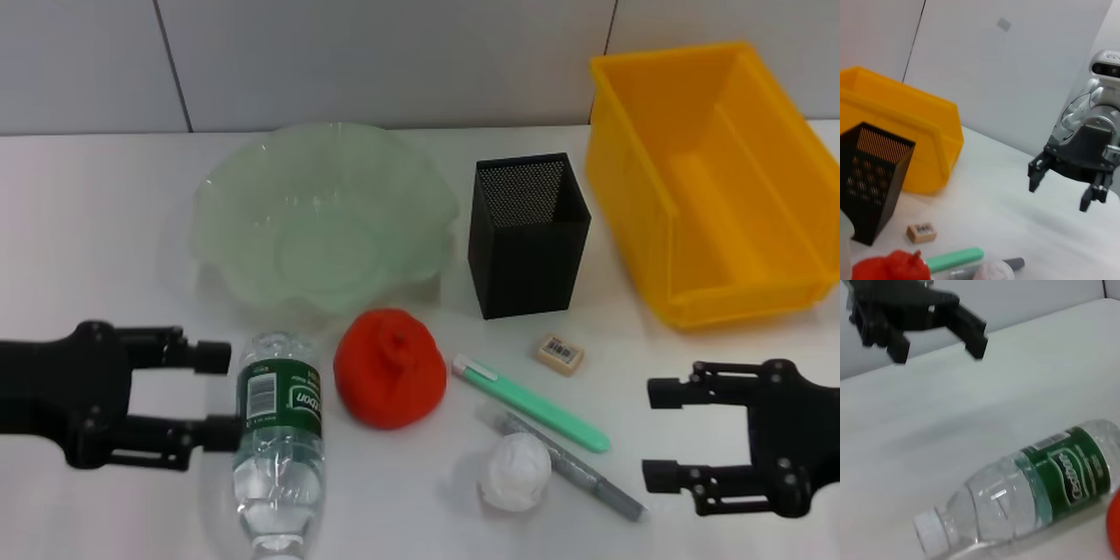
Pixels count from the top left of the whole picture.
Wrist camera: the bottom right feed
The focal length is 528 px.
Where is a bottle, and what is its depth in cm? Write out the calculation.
Location: (1038, 481)
Edges: (1007, 456), (1040, 529)
Apparent size = sqrt((1040 - 1007)^2 + (529 - 456)^2) = 80 px
Actual size: about 5.9 cm
Distance from the camera = focal length * actual size / apparent size = 528 * 5.9 / 80 = 38.9 cm
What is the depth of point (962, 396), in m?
0.695
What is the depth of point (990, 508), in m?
0.390
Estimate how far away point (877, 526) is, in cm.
47.0
